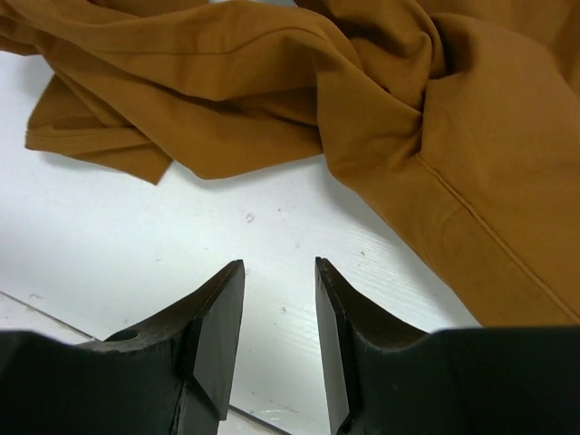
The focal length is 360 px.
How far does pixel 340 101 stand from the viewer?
0.215 meters

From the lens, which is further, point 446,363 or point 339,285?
point 339,285

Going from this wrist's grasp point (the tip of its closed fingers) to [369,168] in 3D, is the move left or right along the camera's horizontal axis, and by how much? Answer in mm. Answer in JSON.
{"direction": "right", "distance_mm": 54}

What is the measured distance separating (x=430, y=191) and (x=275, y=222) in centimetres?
13.5

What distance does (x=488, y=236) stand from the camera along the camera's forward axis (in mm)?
192

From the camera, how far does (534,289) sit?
0.611 ft

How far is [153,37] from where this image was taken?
0.241 meters

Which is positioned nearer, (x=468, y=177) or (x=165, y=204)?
(x=468, y=177)

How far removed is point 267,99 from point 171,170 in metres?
0.112

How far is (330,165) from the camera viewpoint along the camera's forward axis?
0.240m

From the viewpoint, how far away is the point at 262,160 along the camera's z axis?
0.275 metres

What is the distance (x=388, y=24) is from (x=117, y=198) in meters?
0.265

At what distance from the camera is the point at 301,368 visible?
0.296 metres

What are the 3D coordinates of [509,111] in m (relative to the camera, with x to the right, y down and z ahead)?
(0.118, -0.059, 0.192)

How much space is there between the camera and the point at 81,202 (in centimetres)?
33.6

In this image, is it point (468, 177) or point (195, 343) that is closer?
point (195, 343)

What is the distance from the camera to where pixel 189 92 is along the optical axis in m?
0.255

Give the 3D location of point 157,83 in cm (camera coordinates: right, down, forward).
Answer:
(-9.9, -10.0, 26.1)

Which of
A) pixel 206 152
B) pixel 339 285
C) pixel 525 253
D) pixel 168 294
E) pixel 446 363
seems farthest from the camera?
pixel 168 294

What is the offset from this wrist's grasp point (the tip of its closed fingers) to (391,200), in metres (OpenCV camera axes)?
(0.067, -0.031, 0.072)

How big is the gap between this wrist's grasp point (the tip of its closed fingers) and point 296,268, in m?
0.149

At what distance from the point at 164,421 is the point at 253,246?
0.788ft

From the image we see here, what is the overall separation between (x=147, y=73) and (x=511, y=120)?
235 mm

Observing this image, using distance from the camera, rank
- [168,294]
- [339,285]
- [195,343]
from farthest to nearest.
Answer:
[168,294] → [339,285] → [195,343]

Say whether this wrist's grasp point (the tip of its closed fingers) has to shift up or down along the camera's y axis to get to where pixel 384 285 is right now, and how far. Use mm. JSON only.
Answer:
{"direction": "down", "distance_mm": 33}

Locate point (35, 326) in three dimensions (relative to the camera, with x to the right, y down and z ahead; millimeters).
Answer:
(-249, 104, 344)

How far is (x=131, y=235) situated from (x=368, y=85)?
0.243m
